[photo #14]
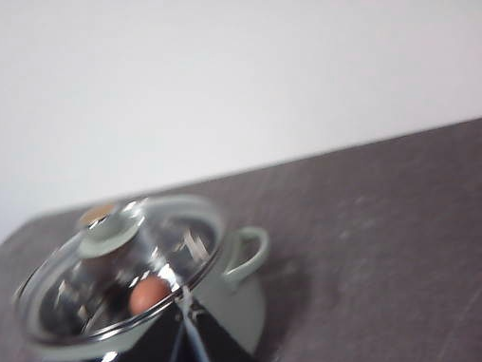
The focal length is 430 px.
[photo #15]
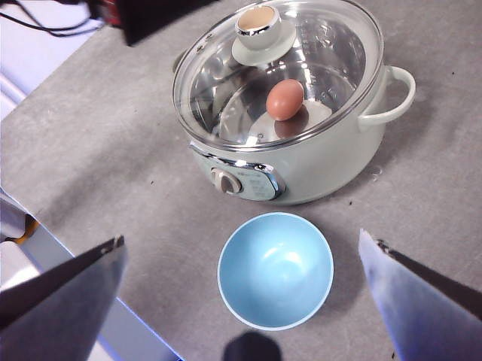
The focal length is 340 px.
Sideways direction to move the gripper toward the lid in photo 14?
left
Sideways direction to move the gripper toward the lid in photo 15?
right
